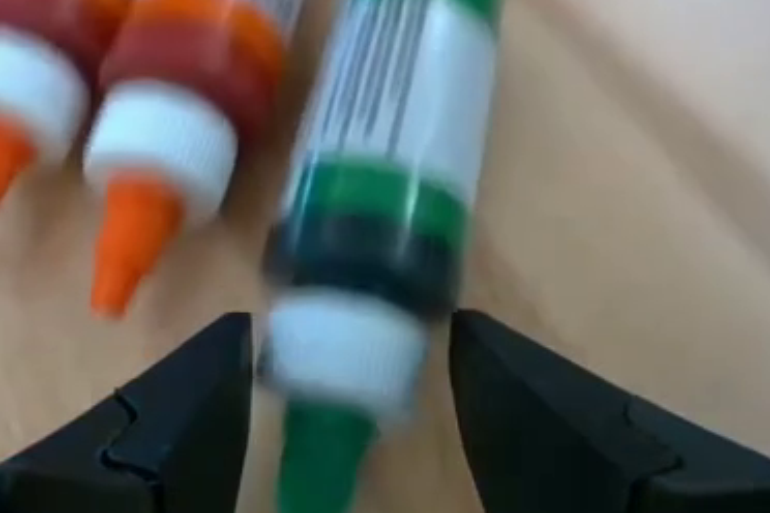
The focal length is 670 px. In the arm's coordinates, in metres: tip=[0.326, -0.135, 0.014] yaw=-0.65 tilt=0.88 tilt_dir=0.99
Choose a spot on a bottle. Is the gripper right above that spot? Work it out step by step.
Bottle: at (195, 63)
Going straight down, the gripper lands at: (356, 345)
Offset right in the picture ≈ -0.027 m
Offset up in the picture ≈ 0.050 m
Picture right, in the arm's axes = (cos(yaw), sin(yaw)) = (cos(-0.65), sin(-0.65)) = (0.796, -0.605)
Picture up, in the arm's axes = (-sin(yaw), cos(yaw)) = (0.605, 0.796)
Move = offset right × picture right + offset up × picture up = -0.027 × (0.796, -0.605) + 0.050 × (0.605, 0.796) = (0.009, 0.056) m
Goal = tip + move = (0.326, -0.135) + (0.009, 0.056) = (0.335, -0.079) m
Length of the move = √(0.009² + 0.056²) = 0.057 m
Lined up (within 0.02 m)? 0.057 ≥ 0.02, so no
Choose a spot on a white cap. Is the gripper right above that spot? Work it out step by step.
White cap: at (162, 135)
Going straight down, the gripper lands at: (356, 345)
Offset right in the picture ≈ -0.032 m
Offset up in the picture ≈ 0.036 m
Picture right, in the arm's axes = (cos(yaw), sin(yaw)) = (cos(-0.65), sin(-0.65)) = (0.796, -0.605)
Picture up, in the arm's axes = (-sin(yaw), cos(yaw)) = (0.605, 0.796)
Move = offset right × picture right + offset up × picture up = -0.032 × (0.796, -0.605) + 0.036 × (0.605, 0.796) = (-0.004, 0.048) m
Goal = tip + move = (0.326, -0.135) + (-0.004, 0.048) = (0.322, -0.087) m
Length of the move = √((-0.004)² + 0.048²) = 0.048 m
Lined up (within 0.02 m)? 0.048 ≥ 0.02, so no
